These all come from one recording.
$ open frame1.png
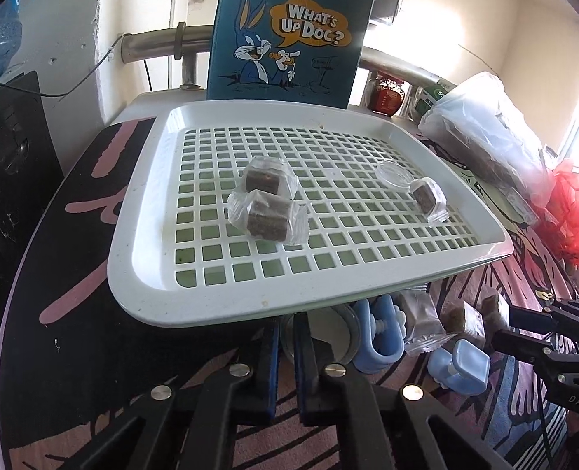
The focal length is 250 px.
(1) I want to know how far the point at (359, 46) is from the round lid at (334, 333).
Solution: 45.8 centimetres
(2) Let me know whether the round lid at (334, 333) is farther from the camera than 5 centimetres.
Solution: Yes
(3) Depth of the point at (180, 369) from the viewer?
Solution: 9.9 centimetres
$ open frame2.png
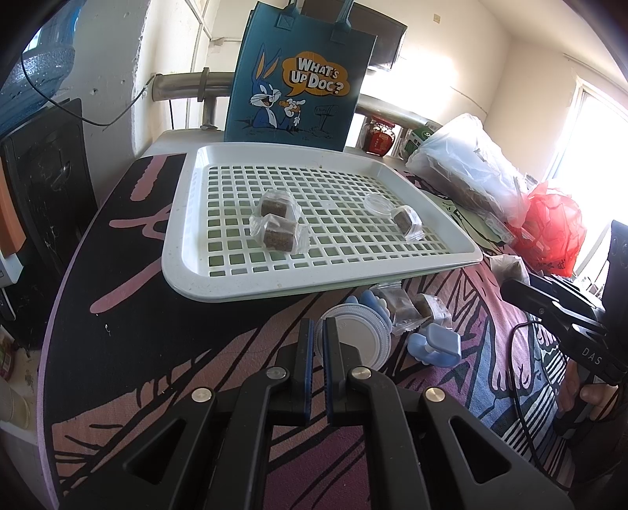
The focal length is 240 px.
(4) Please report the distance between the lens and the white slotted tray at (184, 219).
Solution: 15.3 centimetres
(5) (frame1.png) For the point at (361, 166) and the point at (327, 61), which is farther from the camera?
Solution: The point at (327, 61)
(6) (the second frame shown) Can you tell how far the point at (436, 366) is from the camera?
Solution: 15.7 centimetres
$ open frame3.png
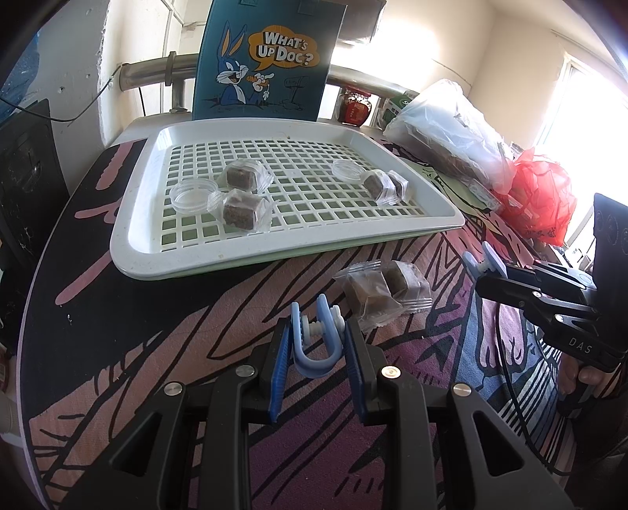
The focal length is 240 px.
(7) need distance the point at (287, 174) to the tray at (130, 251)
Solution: 17.7 centimetres
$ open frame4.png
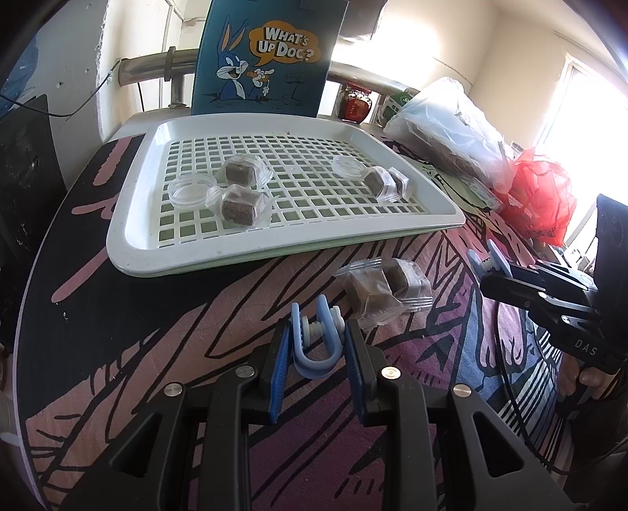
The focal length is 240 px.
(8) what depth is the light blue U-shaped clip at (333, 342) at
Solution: 11.1 centimetres
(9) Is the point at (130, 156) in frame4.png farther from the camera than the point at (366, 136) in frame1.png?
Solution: No
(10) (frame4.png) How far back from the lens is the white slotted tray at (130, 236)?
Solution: 10.8 centimetres
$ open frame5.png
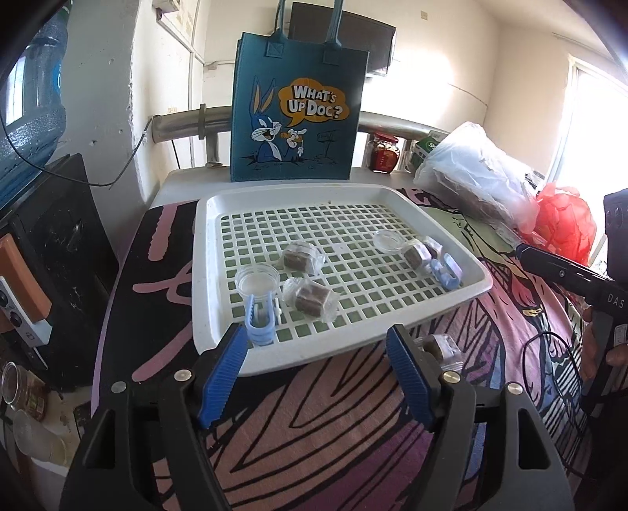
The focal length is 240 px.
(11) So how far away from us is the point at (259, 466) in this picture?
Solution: 11.2 centimetres
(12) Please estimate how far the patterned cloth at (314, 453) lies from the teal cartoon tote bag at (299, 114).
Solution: 50.0 centimetres
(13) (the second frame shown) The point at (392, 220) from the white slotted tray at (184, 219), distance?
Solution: 22.7 centimetres
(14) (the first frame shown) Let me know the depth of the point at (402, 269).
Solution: 11.8 centimetres
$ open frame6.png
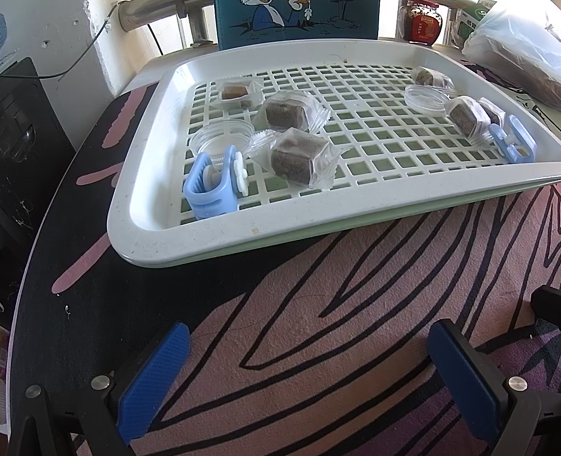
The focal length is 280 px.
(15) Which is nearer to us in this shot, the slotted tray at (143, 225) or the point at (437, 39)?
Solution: The slotted tray at (143, 225)
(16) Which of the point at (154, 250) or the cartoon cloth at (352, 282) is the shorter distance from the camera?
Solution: The point at (154, 250)
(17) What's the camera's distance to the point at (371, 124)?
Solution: 18.5 centimetres
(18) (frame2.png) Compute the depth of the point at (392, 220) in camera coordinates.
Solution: 27.9 centimetres
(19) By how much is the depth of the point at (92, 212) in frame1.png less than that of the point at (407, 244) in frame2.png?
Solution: 9.5 centimetres
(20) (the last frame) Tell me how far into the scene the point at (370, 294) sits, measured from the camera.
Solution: 11.9 centimetres
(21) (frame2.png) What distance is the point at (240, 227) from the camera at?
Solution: 20.1 centimetres
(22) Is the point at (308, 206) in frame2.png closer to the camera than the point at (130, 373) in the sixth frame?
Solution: No
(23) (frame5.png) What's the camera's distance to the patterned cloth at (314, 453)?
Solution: 12.6 centimetres
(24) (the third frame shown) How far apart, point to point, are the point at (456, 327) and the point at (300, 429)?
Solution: 14.3 centimetres
